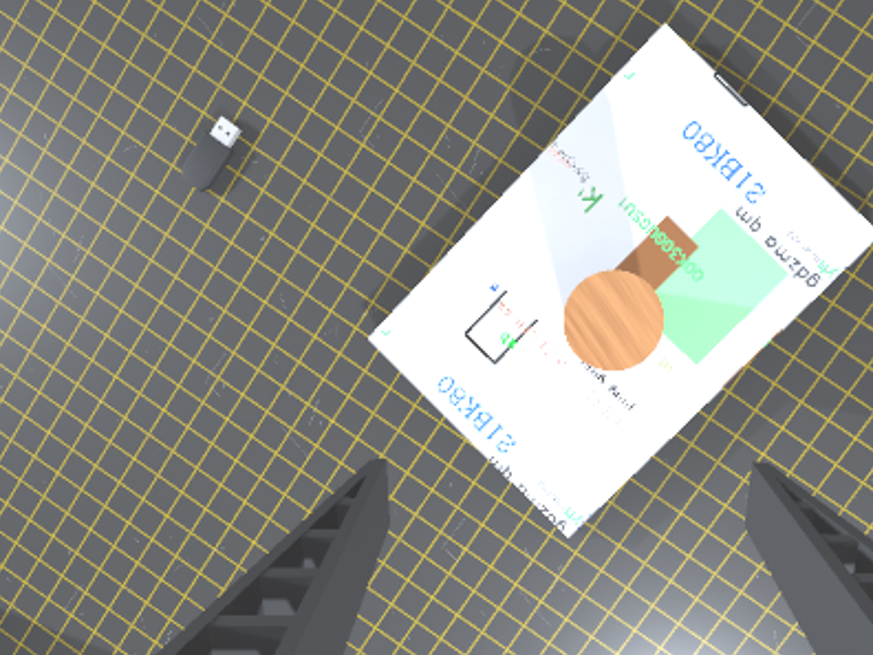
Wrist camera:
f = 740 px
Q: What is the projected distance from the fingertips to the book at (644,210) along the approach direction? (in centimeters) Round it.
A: 23 cm
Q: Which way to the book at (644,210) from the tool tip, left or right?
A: right
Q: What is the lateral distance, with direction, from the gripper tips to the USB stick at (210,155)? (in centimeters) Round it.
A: 18 cm to the left
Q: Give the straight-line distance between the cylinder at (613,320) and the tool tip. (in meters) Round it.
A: 0.14 m
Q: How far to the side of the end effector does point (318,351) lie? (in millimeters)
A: 128 mm to the left
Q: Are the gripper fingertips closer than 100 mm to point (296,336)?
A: no
